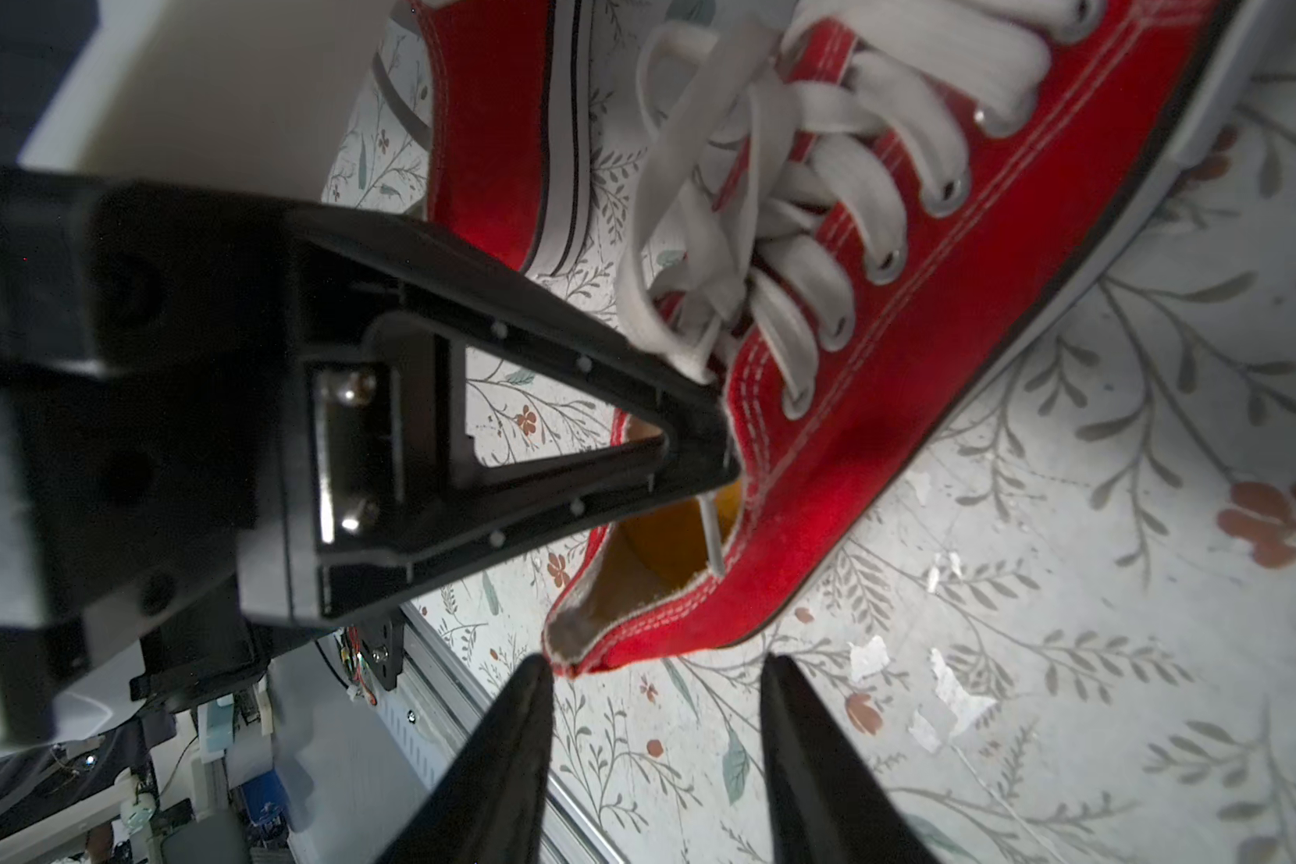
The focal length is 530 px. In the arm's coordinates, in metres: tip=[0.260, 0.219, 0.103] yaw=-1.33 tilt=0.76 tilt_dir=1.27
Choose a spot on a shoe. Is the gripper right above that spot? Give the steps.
Shoe: at (948, 381)
Where the gripper would land: (790, 583)
Gap right in the picture ≈ 0.032 m
Gap up in the picture ≈ 0.050 m
Picture right, in the arm's axes = (cos(yaw), sin(yaw)) = (cos(-1.33), sin(-1.33)) = (0.238, -0.971)
Picture up, in the arm's axes = (-sin(yaw), cos(yaw)) = (0.971, 0.238)
Move = gap right · picture right + gap up · picture up = 0.032 · (0.238, -0.971) + 0.050 · (0.971, 0.238) = (0.056, -0.019) m
Target = tip + move = (0.260, 0.219) + (0.056, -0.019) = (0.316, 0.200) m
Length of the move = √(0.056² + (-0.019)²) = 0.059 m
Lined up (within 0.02 m)? 0.059 ≥ 0.02, so no
